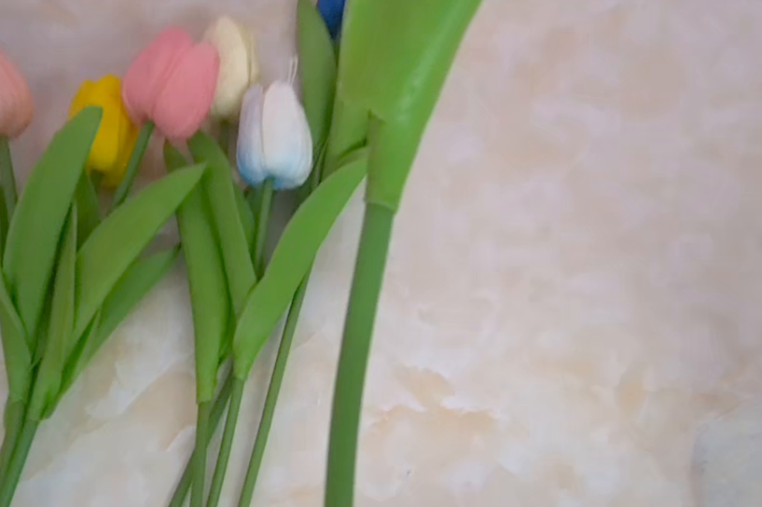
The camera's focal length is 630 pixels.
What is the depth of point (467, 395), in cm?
29.0
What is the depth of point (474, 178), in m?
0.320
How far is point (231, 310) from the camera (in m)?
0.271
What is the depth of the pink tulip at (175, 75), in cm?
26.6
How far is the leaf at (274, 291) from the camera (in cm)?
26.1
